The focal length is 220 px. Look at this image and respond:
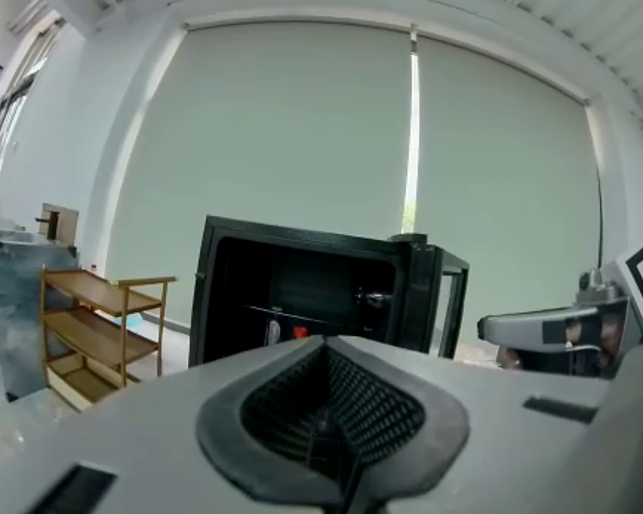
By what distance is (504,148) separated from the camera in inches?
42.24

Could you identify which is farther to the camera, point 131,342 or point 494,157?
point 494,157

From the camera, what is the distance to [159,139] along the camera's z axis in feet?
3.772

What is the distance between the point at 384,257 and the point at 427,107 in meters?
1.271

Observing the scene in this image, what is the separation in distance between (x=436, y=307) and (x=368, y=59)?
1559 millimetres

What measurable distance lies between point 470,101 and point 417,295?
5.053 ft

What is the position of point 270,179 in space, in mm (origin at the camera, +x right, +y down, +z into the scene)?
(-274, -407, 1128)

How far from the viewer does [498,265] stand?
1089 millimetres

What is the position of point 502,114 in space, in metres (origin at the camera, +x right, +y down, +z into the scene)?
(1.227, -0.926, 1.067)

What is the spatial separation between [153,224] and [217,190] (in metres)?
0.465

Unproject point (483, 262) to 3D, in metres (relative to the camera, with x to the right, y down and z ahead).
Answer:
(0.903, 0.051, 1.092)

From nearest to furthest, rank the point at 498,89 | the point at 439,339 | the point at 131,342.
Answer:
the point at 439,339
the point at 131,342
the point at 498,89

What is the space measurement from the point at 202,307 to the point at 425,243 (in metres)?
0.393

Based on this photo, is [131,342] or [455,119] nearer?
[131,342]

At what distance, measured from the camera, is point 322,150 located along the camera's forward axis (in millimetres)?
1117

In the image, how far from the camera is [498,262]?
3.572 ft

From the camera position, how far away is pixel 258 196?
1.131 m

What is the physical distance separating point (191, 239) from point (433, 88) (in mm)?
1724

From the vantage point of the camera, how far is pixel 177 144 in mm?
1146

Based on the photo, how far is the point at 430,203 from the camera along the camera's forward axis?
3.605ft

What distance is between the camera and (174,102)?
3.758 feet

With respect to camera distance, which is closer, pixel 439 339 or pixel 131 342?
pixel 439 339

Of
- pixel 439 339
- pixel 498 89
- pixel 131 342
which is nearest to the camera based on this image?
pixel 439 339
